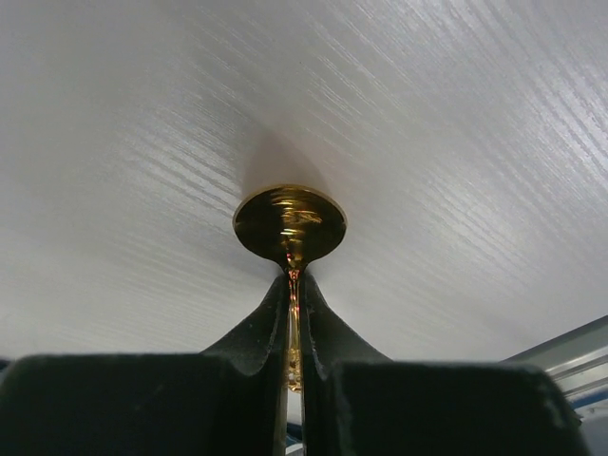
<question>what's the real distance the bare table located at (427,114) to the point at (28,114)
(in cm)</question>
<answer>10.7</answer>
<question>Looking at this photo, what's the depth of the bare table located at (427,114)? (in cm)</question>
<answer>10.2</answer>
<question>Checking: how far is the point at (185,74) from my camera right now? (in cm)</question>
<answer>9.2</answer>
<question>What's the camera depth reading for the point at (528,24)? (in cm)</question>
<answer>8.8</answer>
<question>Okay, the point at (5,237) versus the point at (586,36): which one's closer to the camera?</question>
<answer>point at (586,36)</answer>
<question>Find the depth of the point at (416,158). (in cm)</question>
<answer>11.2</answer>
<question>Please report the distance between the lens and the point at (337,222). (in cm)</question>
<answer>12.4</answer>
